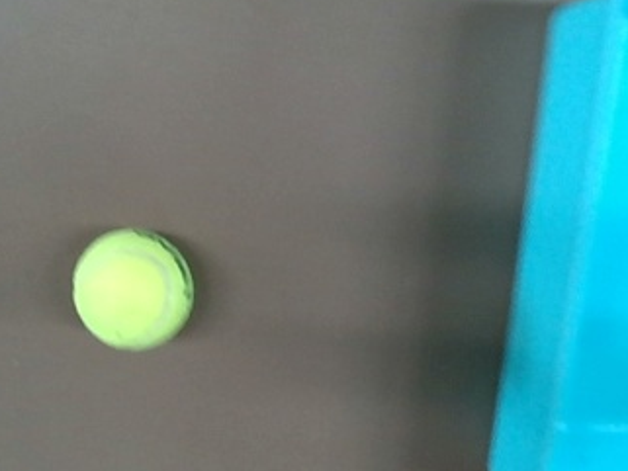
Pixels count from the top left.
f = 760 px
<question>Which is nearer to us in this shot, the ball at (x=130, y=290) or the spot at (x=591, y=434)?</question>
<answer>The ball at (x=130, y=290).</answer>
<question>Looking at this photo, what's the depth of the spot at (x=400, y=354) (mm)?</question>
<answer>~490 mm.</answer>
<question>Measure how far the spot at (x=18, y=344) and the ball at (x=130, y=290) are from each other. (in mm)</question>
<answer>~113 mm.</answer>
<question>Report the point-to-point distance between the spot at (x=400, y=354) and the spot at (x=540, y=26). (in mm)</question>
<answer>~216 mm.</answer>
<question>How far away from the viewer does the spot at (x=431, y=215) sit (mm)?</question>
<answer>~472 mm.</answer>
